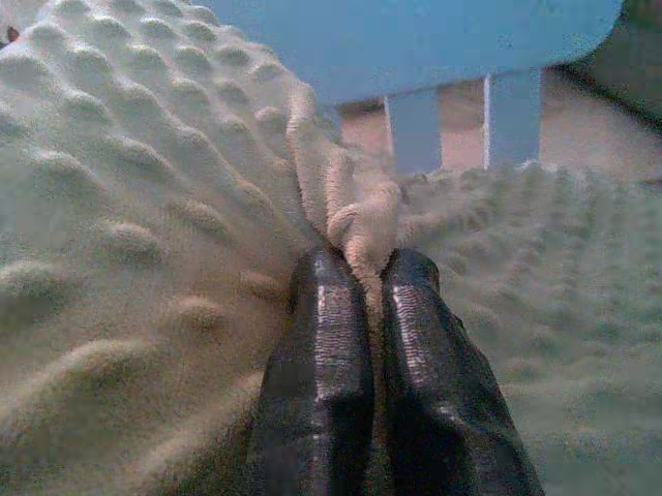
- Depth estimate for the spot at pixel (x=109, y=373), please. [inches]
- About 2.5 inches.
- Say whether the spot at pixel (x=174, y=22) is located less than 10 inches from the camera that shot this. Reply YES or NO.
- YES
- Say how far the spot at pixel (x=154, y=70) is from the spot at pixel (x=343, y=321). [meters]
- Close to 0.103 meters.
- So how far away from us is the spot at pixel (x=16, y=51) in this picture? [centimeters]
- Roughly 11.0 centimeters from the viewpoint.
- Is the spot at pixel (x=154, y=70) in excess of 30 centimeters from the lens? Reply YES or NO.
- NO
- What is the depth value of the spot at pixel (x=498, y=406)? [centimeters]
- Roughly 6.1 centimeters from the viewpoint.
